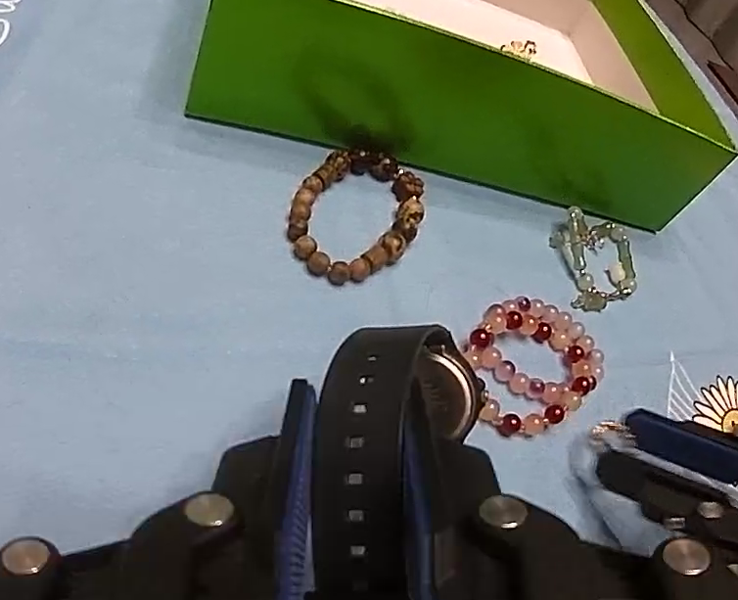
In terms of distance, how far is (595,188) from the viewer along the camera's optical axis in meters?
0.296

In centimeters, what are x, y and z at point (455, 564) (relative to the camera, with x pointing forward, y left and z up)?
(7.7, -1.2, -3.7)

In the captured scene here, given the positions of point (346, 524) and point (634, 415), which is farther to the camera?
point (634, 415)

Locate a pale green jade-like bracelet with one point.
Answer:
[593,256]

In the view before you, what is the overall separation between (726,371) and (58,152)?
34.9 cm

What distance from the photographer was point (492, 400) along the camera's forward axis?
8.71 inches

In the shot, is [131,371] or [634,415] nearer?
[131,371]

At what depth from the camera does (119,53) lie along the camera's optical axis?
244 millimetres

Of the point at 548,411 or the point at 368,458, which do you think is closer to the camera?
the point at 368,458

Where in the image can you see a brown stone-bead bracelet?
[357,222]

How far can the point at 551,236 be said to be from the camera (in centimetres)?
29.2

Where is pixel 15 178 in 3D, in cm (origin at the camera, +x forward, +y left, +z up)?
(19.2, 13.1, 4.3)

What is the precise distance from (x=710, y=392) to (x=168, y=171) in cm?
28.5

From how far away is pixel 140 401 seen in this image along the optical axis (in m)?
0.174

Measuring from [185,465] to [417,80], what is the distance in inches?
6.64

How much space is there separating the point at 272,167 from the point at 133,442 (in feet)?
0.422

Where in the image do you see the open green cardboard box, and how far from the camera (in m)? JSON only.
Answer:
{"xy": [450, 111], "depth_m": 0.247}

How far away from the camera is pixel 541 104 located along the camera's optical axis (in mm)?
244

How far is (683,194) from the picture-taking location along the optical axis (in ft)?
0.993

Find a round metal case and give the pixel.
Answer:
[452, 392]

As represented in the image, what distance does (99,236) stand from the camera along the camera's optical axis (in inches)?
7.73
